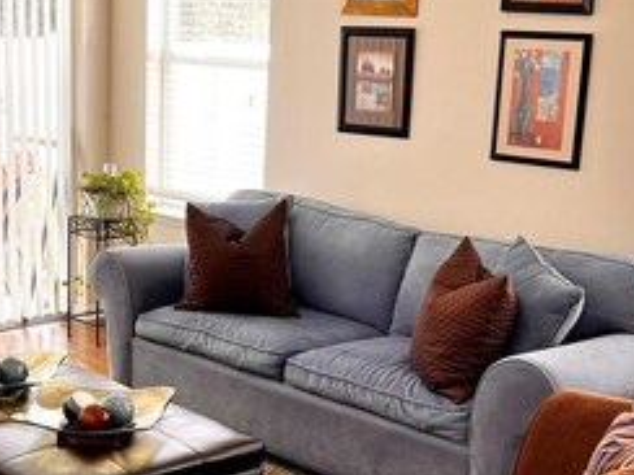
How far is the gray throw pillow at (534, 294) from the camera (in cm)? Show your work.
Edge pixels: (519, 237), (544, 349)
Actual size ≈ 36.6 cm
Apparent size = sqrt((544 - 519)^2 + (349 - 237)^2) = 115 px
Focal length ≈ 1200 px
Depth = focal length * actual size / apparent size = 1200 * 36.6 / 115 = 381.9 cm
